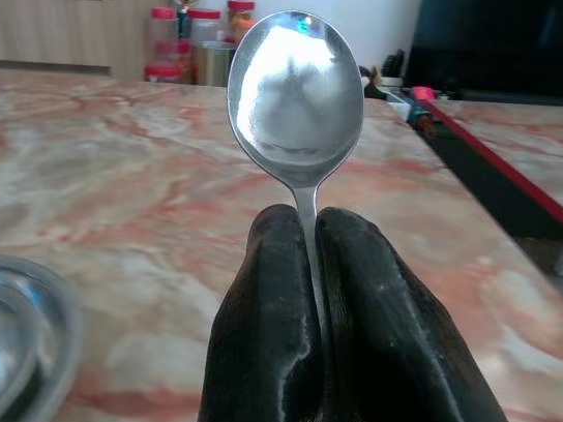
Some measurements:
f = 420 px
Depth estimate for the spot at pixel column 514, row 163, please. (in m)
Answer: 0.629
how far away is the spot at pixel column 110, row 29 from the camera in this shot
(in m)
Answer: 0.931
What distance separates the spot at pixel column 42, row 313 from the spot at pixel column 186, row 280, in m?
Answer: 0.115
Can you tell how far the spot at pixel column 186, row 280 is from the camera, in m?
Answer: 0.327
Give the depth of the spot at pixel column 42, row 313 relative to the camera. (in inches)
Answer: 9.0
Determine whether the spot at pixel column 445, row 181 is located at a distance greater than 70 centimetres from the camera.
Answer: No.
